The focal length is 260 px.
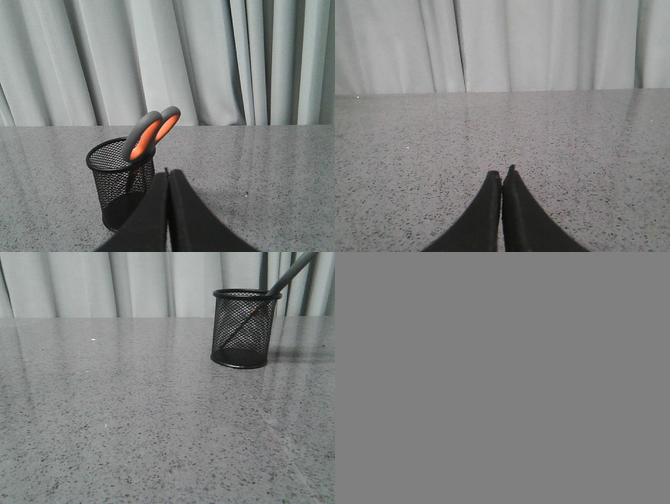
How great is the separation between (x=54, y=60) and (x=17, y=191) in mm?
349

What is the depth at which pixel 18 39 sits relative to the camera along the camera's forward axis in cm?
69.6

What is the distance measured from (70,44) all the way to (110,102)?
0.175 m

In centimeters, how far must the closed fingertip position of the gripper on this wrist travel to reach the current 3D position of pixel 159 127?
15.1

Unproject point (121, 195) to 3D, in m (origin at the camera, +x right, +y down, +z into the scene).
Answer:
(-0.058, 0.090, 0.310)

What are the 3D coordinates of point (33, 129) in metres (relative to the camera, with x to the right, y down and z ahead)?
(-0.388, 0.027, 0.735)

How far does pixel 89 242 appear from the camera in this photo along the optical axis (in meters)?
0.322

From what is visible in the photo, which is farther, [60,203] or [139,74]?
[139,74]

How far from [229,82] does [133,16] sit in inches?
10.70

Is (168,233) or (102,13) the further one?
(102,13)

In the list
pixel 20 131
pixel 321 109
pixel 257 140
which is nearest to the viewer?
pixel 257 140

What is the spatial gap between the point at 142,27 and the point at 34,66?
13.92 inches

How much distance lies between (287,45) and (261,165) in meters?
0.280

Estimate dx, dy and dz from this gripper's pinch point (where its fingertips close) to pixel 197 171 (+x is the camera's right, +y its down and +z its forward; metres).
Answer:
(0.048, 0.056, 0.331)

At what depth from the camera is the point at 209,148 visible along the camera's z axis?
1.694 feet

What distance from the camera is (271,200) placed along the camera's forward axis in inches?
14.06

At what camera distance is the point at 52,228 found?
352mm

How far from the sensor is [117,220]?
12.85 inches

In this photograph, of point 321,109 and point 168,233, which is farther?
point 321,109

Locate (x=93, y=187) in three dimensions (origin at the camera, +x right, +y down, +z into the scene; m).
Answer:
(-0.128, 0.112, 0.432)

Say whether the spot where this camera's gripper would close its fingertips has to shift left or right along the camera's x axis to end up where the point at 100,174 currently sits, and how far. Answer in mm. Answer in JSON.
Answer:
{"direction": "left", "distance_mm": 81}

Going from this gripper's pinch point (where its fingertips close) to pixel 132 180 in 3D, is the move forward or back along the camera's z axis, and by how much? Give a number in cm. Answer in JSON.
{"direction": "forward", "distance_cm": 18.8}

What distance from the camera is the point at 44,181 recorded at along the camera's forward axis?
46.9 centimetres

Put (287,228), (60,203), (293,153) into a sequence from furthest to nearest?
(293,153)
(60,203)
(287,228)

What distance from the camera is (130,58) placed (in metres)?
0.655

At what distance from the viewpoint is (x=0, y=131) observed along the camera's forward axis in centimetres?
75.7

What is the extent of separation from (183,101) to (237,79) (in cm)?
13.9
